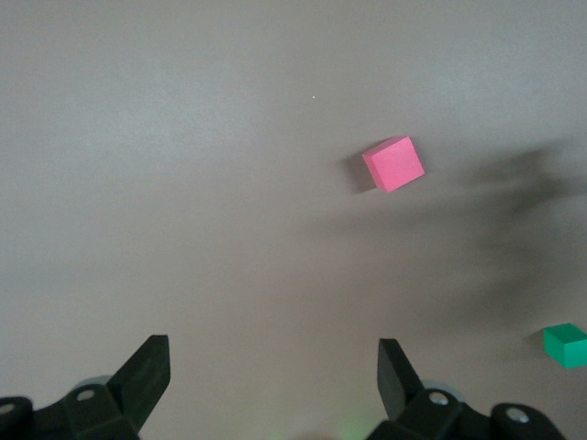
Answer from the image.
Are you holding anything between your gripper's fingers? No, nothing.
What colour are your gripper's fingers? Black
I want to know how far the spot at (393, 163) is from the camera. 50.1 centimetres.
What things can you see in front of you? I can see a pink cube, a green cube and my two black gripper fingers on or above a plain grey surface.
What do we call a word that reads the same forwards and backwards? A word that reads the same both ways is called a palindrome.
